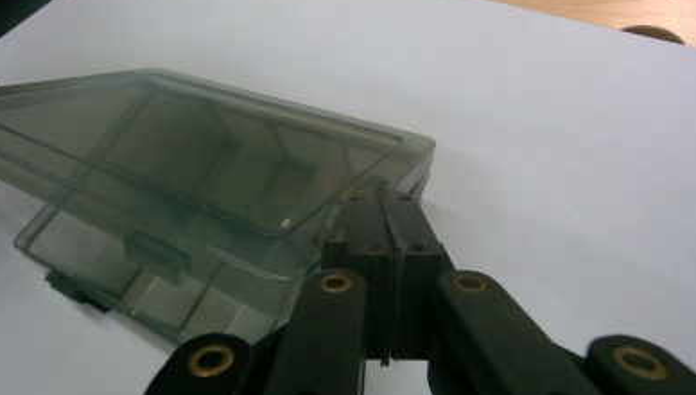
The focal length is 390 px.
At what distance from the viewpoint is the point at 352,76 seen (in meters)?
0.29

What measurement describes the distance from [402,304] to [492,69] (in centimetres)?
24.3

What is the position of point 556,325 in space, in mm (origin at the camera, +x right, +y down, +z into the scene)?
(101, 62, 188)

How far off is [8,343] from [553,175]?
33.8 cm

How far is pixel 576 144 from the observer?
23.5cm

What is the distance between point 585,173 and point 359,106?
0.483ft

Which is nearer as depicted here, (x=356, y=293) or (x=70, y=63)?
(x=356, y=293)

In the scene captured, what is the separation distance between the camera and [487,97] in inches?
10.39

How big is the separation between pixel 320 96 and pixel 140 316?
0.19 meters

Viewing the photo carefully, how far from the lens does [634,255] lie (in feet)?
0.65

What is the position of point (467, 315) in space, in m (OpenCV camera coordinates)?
(0.019, 0.019, 0.063)

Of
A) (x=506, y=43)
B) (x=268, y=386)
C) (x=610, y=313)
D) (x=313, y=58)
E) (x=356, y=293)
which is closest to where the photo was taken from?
(x=268, y=386)

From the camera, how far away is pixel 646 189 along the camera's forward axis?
0.21 meters

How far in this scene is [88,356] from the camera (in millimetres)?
215

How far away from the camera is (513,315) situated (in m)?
0.06

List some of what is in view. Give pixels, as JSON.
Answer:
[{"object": "lid", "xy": [185, 158]}]

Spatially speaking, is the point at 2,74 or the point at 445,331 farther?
the point at 2,74

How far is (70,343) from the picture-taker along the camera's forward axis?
22.1 centimetres
